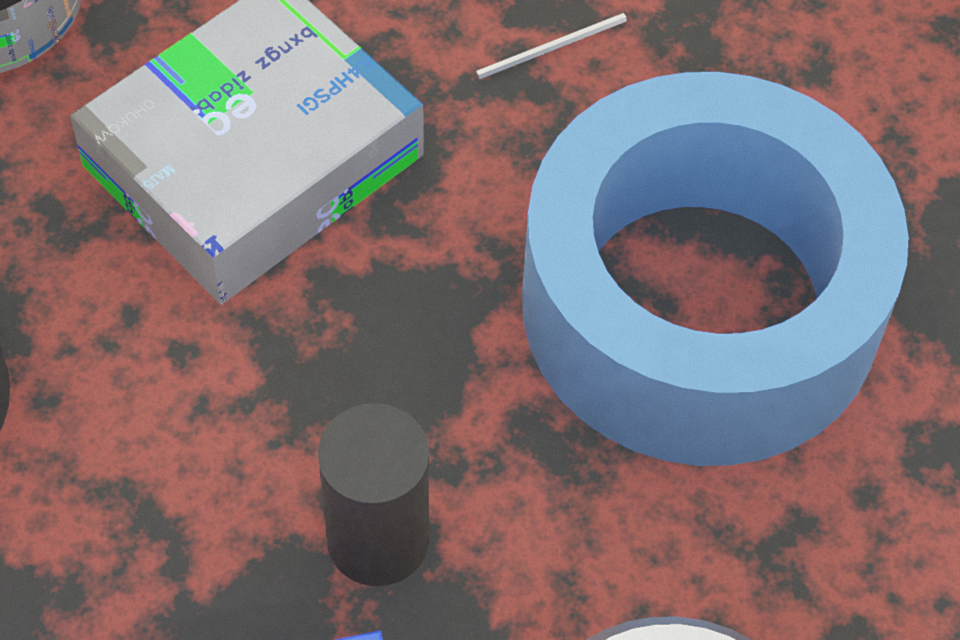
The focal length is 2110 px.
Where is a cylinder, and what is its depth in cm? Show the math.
Pixel: (375, 493)
Edges: (322, 494), (428, 494)
Size in the image = 428 - 322 = 106 px
Physical size ≈ 3.0 cm
Depth = focal length × physical size / size in the image = 2110 × 3.0 / 106 = 59.7 cm
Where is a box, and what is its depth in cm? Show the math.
Pixel: (249, 138)
Edges: (135, 217), (362, 49)
Size in the image = √((362 - 135)² + (217 - 49)²) = 282 px
Physical size ≈ 9.2 cm
Depth = focal length × physical size / size in the image = 2110 × 9.2 / 282 = 68.8 cm
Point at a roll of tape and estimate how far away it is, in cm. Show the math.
Pixel: (751, 176)
Edges: (654, 456), (761, 79)
Size in the image = √((761 - 654)² + (456 - 79)²) = 392 px
Physical size ≈ 12.4 cm
Depth = focal length × physical size / size in the image = 2110 × 12.4 / 392 = 66.7 cm
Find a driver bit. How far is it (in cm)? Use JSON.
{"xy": [551, 46], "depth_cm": 72.6}
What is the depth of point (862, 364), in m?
0.637
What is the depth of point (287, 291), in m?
0.678
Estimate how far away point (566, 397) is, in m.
0.655
